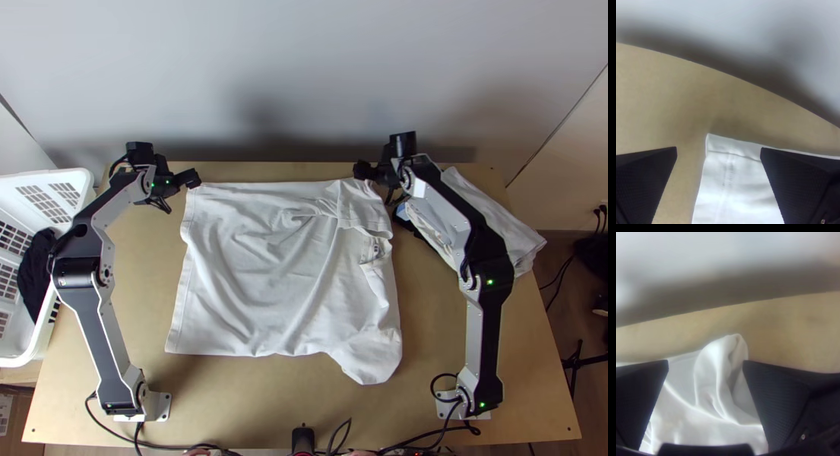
Work out how far the shirt at pixel <718, 381> is from the camera's viewpoint. Round it. 5 inches
Can you see whether the spot at <683, 363> or the spot at <646, 261> is farther from the camera? the spot at <646, 261>
Compute the depth of the spot at <781, 339> in camera coordinates. Round it. 6 inches
How much distance separates the camera from the spot at <706, 268>? Round it. 12 inches
From where this photo was taken, how far away is the spot at <800, 299>? Round it. 7 inches
How far apart are the spot at <683, 363> and the spot at <646, 261> in real space, point to point? Round it. 11 inches
